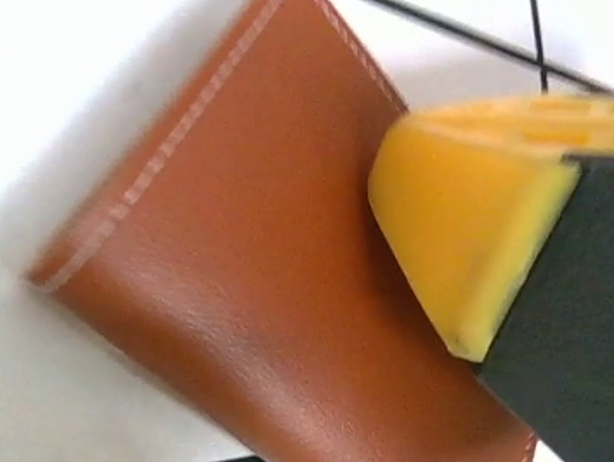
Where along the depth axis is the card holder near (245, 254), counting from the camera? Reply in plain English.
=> The camera is 10.6 cm from the card holder near (245, 254).
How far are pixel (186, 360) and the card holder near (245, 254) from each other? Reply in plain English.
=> Roughly 1.8 cm in a straight line.
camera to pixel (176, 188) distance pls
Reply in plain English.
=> Somewhere near 9.9 cm.
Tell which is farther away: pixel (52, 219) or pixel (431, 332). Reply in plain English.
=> Pixel (431, 332) sits farther back.
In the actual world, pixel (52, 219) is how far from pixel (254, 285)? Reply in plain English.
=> The distance is about 3.2 cm.
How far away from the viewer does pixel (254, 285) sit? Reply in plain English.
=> I'd say 10.7 cm.
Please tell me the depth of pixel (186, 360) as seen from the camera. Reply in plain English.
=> 9.9 cm or so.
